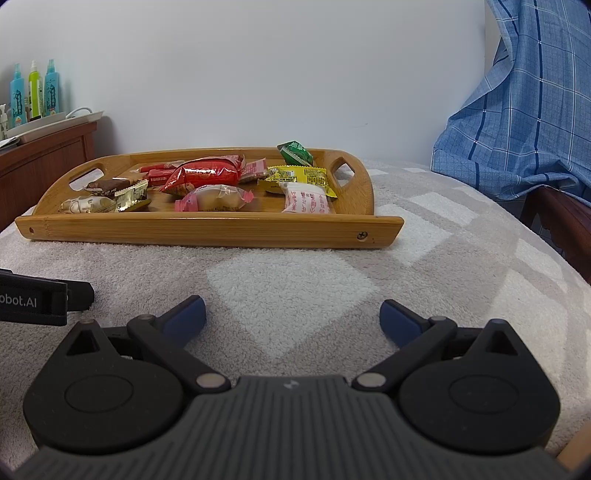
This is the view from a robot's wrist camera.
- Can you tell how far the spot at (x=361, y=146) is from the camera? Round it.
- 25 in.
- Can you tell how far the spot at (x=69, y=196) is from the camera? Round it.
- 10 in.
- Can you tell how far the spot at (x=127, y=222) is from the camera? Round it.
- 7 in.
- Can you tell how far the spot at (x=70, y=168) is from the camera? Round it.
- 18 in.
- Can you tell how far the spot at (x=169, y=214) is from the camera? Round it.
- 7 in.
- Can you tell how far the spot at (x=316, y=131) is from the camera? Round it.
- 25 in.
